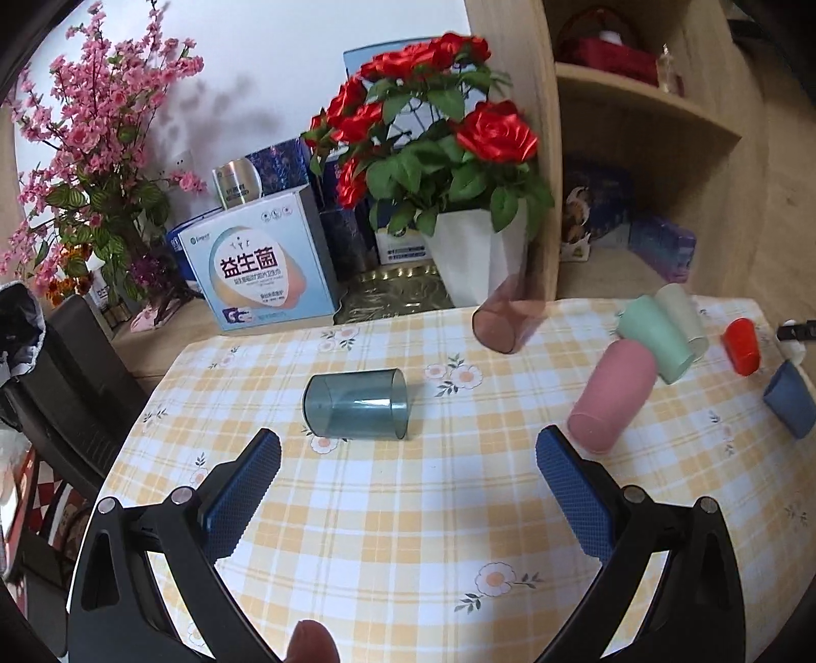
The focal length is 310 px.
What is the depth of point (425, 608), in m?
0.172
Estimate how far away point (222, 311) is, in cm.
56.8
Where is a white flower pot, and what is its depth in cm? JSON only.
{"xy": [474, 258], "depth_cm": 40.3}
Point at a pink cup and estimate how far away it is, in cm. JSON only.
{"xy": [621, 381], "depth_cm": 24.1}
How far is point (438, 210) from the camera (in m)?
0.339
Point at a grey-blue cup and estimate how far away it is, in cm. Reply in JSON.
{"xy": [363, 404], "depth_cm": 27.5}
